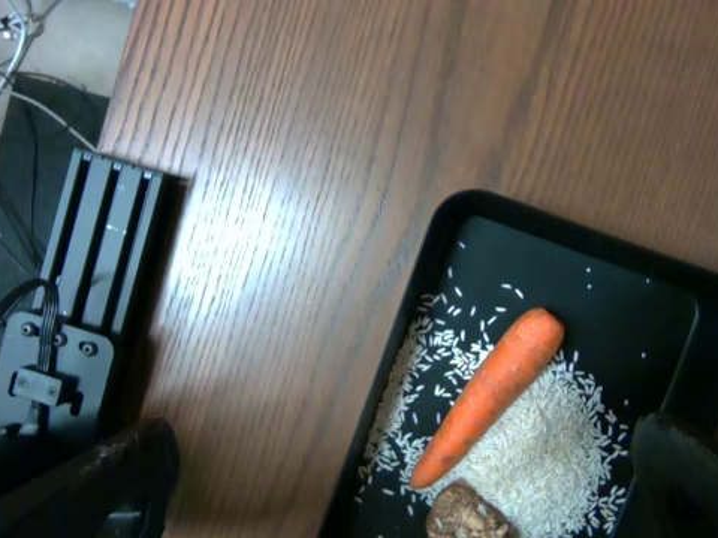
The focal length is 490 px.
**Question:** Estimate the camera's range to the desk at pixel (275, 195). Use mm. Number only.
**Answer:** 312

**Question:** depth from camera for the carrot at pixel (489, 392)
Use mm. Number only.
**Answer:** 277

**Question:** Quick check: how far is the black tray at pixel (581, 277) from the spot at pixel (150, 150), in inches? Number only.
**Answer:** 11.1

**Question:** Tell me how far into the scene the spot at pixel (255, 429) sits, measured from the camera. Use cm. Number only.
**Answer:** 32.3

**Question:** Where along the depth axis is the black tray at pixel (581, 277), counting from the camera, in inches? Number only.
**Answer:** 11.3

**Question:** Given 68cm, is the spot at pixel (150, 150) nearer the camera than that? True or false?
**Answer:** True.

